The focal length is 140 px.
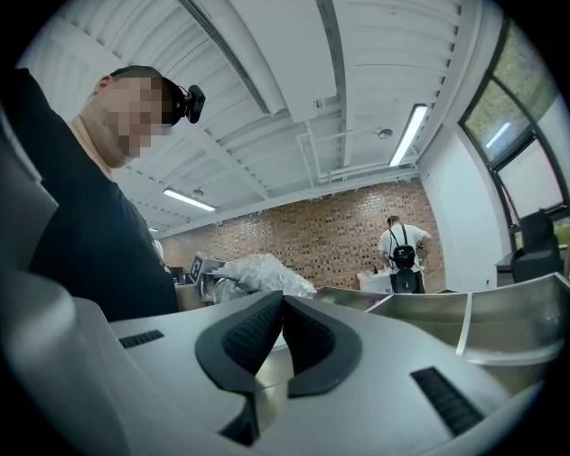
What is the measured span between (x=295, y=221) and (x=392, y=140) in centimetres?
240.1

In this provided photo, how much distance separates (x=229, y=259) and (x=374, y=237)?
10.739ft

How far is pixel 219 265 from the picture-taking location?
289 mm

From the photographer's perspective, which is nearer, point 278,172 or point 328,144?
point 328,144

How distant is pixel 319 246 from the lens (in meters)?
2.629

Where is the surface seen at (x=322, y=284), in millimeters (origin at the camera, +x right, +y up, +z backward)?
(709, -1094, -2462)

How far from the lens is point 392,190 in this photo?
7.312 ft

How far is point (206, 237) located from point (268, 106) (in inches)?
150.29

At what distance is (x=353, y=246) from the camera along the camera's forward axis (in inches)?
93.27

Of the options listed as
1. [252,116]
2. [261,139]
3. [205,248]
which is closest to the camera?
[252,116]

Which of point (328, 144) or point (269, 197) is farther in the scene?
point (269, 197)

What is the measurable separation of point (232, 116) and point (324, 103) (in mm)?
1093

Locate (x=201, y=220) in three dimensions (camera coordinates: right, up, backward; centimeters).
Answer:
(-256.0, 21.9, -383.0)

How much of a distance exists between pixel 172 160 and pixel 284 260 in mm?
2777

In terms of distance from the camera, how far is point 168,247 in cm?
453.2

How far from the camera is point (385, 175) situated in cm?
223.8

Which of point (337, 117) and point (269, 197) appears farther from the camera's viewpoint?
point (269, 197)

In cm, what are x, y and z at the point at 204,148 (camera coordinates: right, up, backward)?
(-106.4, 105.0, -150.1)

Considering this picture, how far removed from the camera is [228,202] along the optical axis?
3.474 m

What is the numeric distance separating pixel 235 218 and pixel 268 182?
1371 mm

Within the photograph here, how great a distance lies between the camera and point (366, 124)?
1480 millimetres

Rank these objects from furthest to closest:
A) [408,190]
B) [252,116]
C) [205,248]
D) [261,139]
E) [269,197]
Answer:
[205,248] > [269,197] > [408,190] > [261,139] > [252,116]

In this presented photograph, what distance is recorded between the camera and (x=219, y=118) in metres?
1.288
